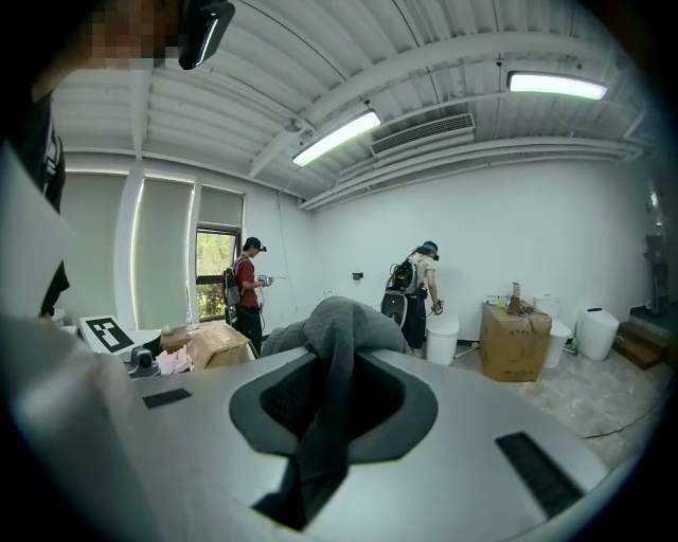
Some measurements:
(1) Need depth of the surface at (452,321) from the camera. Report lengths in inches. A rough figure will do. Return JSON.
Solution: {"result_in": 62}
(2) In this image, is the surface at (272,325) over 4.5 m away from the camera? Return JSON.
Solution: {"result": false}
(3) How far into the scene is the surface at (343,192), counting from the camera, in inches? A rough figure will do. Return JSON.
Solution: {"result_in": 102}
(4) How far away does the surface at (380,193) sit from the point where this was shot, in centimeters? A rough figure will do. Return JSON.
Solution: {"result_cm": 256}
